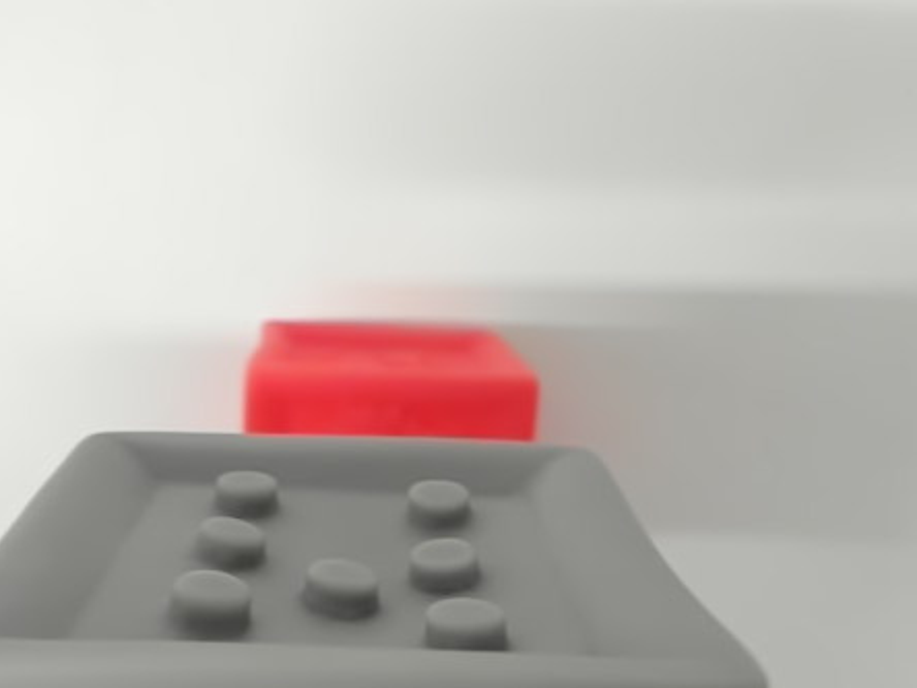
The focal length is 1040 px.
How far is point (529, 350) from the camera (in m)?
0.238
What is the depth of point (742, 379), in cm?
24.0
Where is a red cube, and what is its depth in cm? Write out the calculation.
Pixel: (420, 381)
Edges: (248, 377), (537, 383)
Apparent size = sqrt((537 - 248)^2 + (383 - 377)^2) = 289 px
Physical size: about 5.2 cm
Distance = focal length * physical size / apparent size = 1040 * 5.2 / 289 = 18.7 cm
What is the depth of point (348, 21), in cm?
21.9
